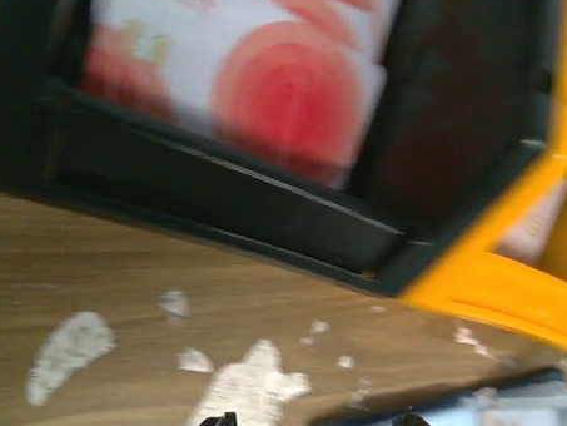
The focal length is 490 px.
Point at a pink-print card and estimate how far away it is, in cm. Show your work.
Location: (254, 80)
Edges: (102, 16), (370, 120)
Size in the image = √((370 − 102)² + (120 − 16)²) = 287 px
Physical size ≈ 8.9 cm
Depth = focal length × physical size / size in the image = 490 × 8.9 / 287 = 15.2 cm
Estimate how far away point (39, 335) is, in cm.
12.9
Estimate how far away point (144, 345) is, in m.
0.144
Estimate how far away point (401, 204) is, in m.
0.155
